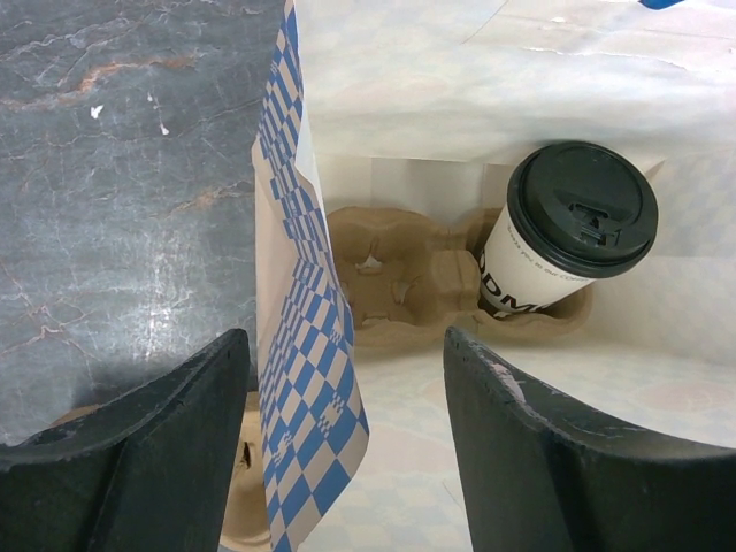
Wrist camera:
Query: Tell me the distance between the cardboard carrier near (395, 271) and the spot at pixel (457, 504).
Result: ~21.6 centimeters
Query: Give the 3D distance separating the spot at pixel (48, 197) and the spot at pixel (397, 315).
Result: ~27.0 centimeters
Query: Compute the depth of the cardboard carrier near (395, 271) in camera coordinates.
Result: ~40.0 centimeters
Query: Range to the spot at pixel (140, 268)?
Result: ~36.5 centimeters
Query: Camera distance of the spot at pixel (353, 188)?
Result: ~39.4 centimeters
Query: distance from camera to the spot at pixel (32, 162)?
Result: ~34.1 centimeters
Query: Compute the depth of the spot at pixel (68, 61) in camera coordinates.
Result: ~33.9 centimeters
